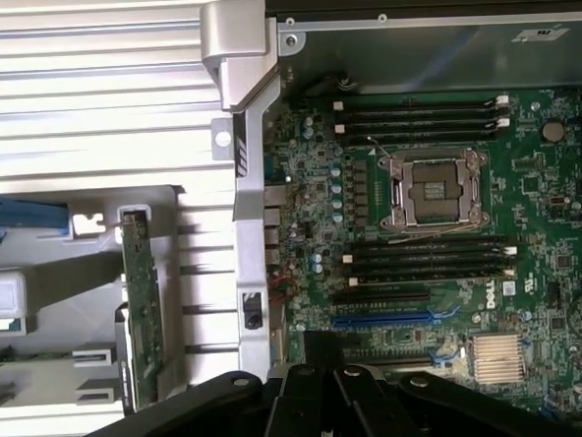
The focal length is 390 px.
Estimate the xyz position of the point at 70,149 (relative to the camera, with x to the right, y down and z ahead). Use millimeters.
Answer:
(-216, -68, 379)

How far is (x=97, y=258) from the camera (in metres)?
0.345

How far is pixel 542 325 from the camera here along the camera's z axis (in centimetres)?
36.1

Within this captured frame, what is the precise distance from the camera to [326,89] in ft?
1.110

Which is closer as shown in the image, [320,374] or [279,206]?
[320,374]

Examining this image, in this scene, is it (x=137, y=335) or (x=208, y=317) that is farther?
(x=208, y=317)

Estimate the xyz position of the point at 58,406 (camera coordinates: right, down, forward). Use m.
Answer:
(-0.230, 0.186, 0.378)

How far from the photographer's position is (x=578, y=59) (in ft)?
0.968

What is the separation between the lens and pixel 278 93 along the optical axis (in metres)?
0.224

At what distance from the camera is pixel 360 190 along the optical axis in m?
0.351

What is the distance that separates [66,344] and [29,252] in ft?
0.316

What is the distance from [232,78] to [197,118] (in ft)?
0.584

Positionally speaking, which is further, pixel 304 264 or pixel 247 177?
pixel 304 264

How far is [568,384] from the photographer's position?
361 millimetres

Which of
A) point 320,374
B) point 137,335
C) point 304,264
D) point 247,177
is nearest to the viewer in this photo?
point 320,374

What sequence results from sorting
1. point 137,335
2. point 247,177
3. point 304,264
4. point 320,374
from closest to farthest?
point 320,374 → point 247,177 → point 137,335 → point 304,264

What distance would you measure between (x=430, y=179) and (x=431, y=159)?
0.059ft

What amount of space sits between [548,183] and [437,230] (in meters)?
0.114

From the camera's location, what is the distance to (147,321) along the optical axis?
1.084ft

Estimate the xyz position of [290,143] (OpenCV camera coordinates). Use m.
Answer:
(0.000, -0.069, 0.357)

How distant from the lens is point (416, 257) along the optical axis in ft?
1.169

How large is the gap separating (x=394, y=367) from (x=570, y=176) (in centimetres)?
24.3

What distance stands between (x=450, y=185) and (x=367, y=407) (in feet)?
0.998
